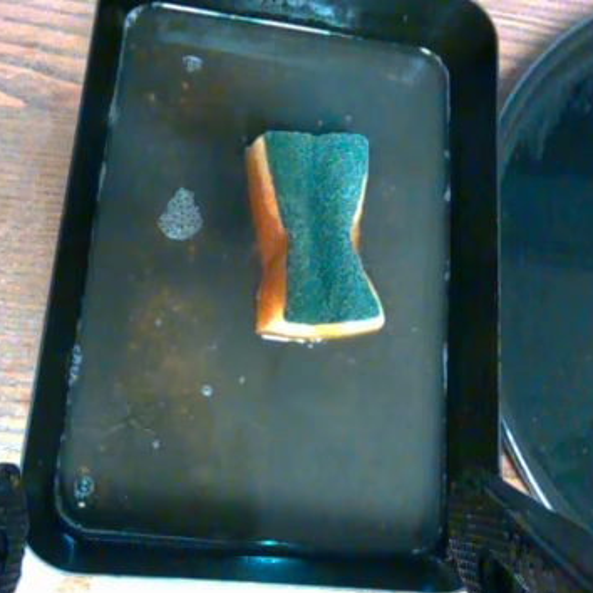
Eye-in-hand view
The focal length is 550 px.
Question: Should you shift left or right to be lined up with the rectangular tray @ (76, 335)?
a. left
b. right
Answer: a.

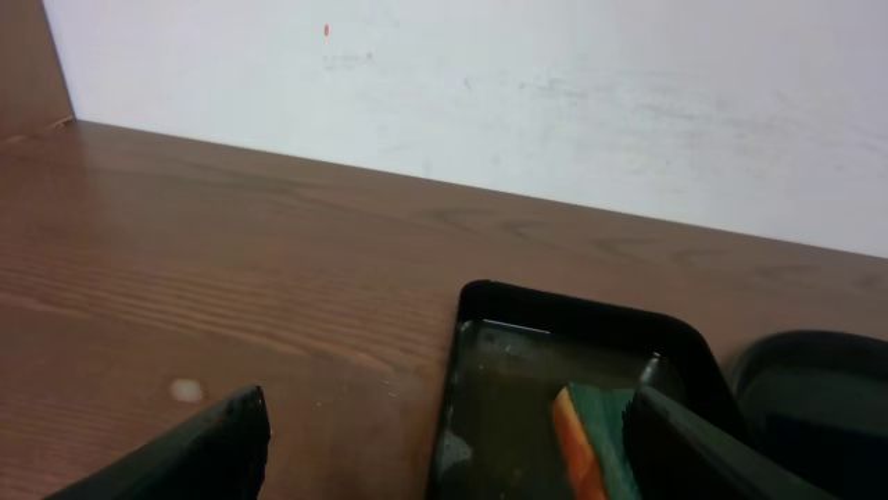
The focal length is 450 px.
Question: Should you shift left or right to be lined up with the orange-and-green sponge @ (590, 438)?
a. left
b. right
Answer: b.

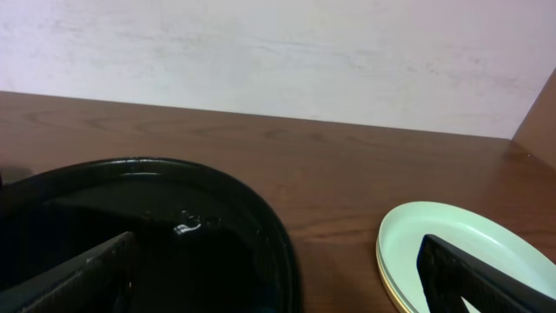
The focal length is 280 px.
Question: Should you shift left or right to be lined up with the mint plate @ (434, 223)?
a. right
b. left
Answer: a.

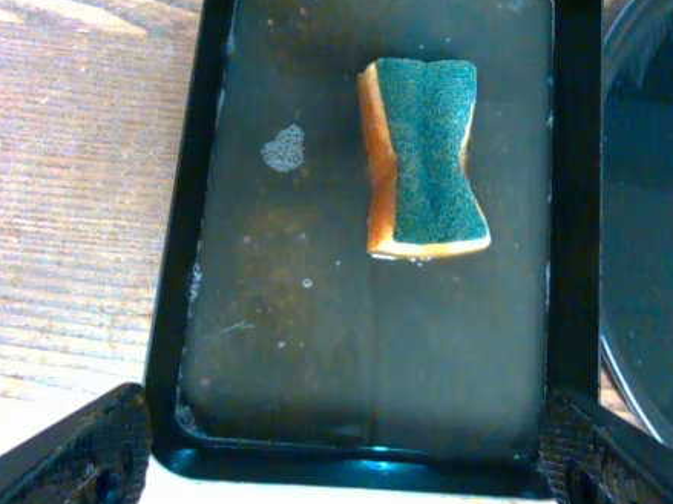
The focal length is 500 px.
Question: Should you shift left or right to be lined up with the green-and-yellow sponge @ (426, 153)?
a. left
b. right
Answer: b.

